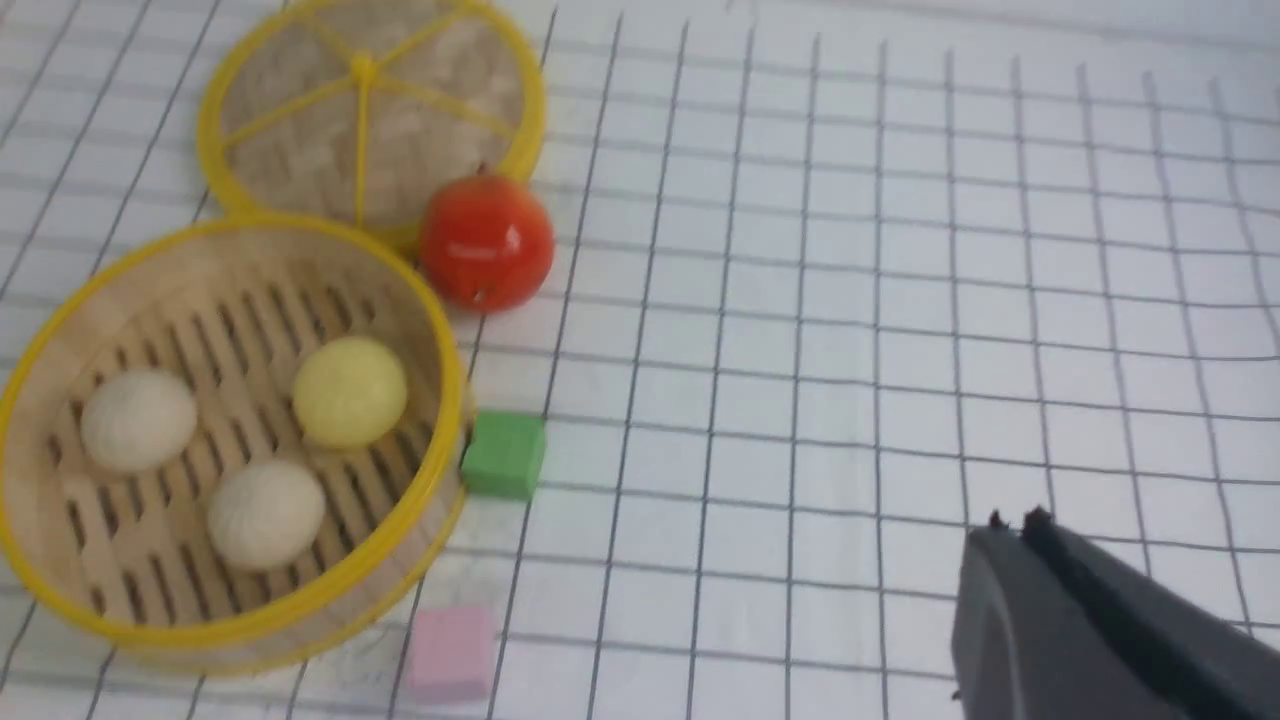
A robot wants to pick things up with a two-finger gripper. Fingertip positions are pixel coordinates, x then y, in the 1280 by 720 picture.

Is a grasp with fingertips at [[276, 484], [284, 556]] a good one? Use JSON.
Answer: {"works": false, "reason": "too_narrow"}

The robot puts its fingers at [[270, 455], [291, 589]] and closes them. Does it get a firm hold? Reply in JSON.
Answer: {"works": true}

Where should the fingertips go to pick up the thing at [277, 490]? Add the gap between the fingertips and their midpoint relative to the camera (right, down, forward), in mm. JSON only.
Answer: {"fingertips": [[213, 582], [333, 464]], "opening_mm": 76, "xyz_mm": [-189, 71, 448]}

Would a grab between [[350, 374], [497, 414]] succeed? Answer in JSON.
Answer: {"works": false, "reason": "finger_hits_object"}

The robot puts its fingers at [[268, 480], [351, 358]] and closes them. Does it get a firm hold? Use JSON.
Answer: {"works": false, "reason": "finger_hits_object"}

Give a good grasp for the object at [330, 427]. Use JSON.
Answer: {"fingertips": [[282, 373], [427, 414]]}

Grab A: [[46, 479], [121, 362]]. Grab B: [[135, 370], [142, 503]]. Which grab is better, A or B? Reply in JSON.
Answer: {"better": "B", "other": "slips"}

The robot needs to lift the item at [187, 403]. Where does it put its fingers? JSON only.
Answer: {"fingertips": [[91, 485], [209, 378]]}

